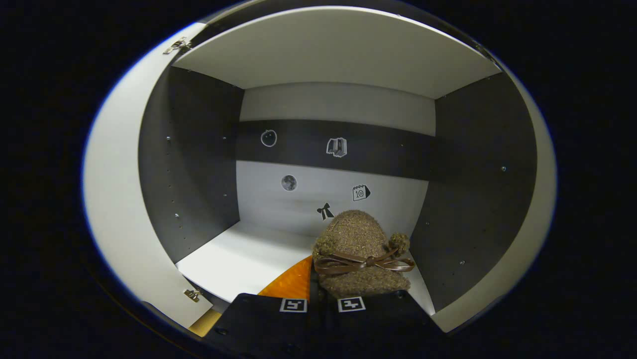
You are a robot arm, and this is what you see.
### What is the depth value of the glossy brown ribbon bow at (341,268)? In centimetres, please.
~9.1 centimetres

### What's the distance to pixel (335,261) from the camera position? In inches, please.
~3.9 inches

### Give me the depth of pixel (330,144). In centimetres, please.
~33.6 centimetres

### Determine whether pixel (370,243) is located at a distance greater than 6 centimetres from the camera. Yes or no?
Yes

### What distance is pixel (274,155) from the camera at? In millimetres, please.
~360 millimetres

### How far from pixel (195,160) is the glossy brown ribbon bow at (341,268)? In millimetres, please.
~327 millimetres

